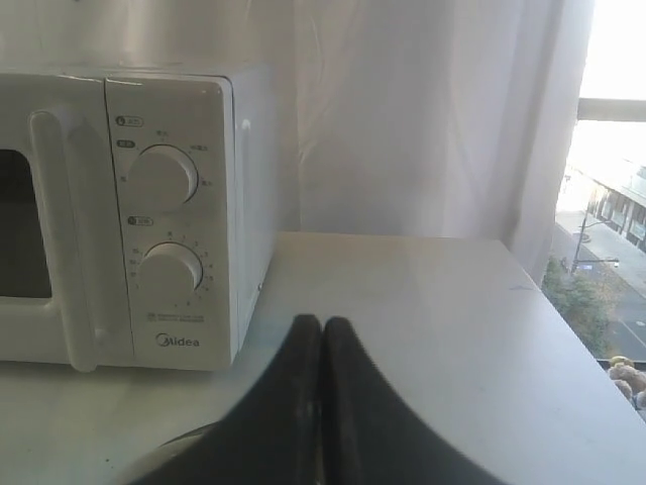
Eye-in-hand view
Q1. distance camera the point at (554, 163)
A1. About 0.777 meters from the camera.

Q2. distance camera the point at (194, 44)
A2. About 0.741 meters from the camera.

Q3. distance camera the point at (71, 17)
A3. About 0.741 meters from the camera.

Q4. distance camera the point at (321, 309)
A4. About 0.546 meters from the camera.

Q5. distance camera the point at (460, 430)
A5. About 0.379 meters from the camera.

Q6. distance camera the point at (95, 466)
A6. About 0.344 meters from the camera.

